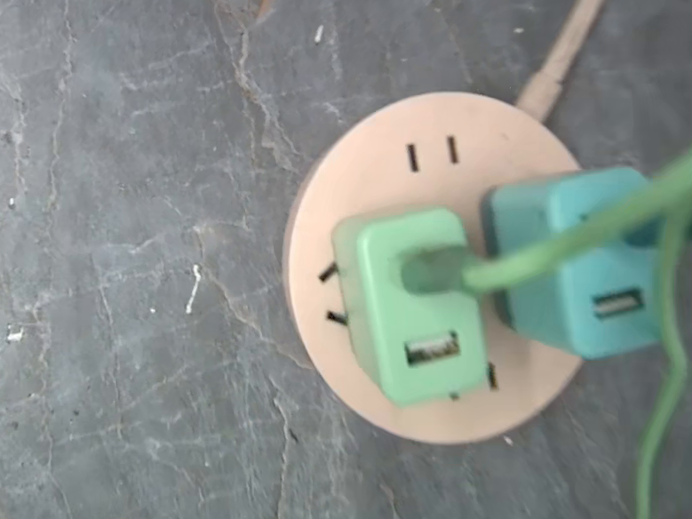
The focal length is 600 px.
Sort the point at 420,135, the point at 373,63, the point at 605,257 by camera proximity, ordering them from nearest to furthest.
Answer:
the point at 605,257 < the point at 420,135 < the point at 373,63

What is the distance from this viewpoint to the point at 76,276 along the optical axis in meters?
0.193

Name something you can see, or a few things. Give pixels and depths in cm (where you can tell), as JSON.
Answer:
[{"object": "green cable", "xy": [602, 222]}, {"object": "round hub", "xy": [426, 132], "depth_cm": 17.9}]

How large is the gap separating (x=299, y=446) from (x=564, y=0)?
0.575ft

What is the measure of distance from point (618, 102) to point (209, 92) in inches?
5.80

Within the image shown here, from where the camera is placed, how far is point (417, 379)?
0.140 meters

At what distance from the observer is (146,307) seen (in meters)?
0.198

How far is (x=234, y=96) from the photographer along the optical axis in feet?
0.647

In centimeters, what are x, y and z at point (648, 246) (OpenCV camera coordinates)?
(6.9, -0.3, 13.9)

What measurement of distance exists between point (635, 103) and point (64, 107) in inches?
7.88

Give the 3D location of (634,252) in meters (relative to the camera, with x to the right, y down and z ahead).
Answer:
(0.067, -0.002, 0.141)

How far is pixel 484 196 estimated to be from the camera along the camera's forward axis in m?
0.180

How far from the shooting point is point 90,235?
193 mm

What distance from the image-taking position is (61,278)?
0.632 feet

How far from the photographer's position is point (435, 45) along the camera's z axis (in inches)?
8.15

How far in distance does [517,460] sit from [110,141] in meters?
0.176

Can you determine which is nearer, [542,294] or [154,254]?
[542,294]

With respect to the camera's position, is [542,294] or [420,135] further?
[420,135]
